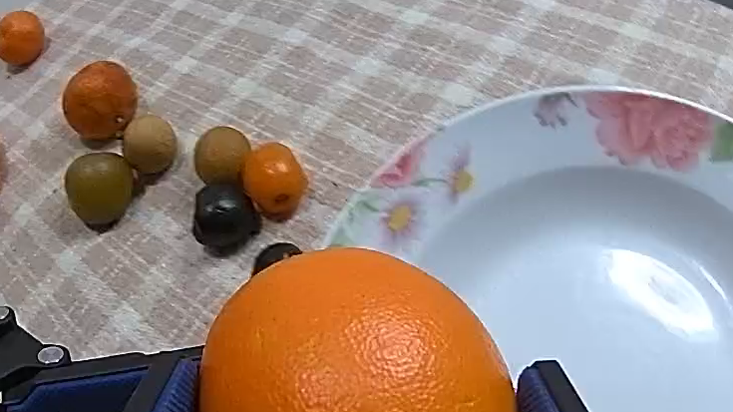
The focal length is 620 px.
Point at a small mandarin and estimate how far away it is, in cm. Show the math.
Location: (273, 178)
Endpoints: (250, 146), (297, 210)
Span in pixels = √((297 - 250)² + (210 - 146)²) = 79 px
Real span ≈ 3.1 cm
Distance from the camera = focal length × real span / span in pixels = 620 × 3.1 / 79 = 24.3 cm
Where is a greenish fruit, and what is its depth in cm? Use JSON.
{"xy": [99, 188], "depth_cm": 25.2}
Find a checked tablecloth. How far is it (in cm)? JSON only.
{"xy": [548, 1], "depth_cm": 28.6}
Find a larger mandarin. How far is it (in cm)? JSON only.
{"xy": [99, 98], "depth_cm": 27.9}
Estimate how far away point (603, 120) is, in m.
0.200
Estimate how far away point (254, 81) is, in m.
0.297
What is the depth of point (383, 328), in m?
0.105
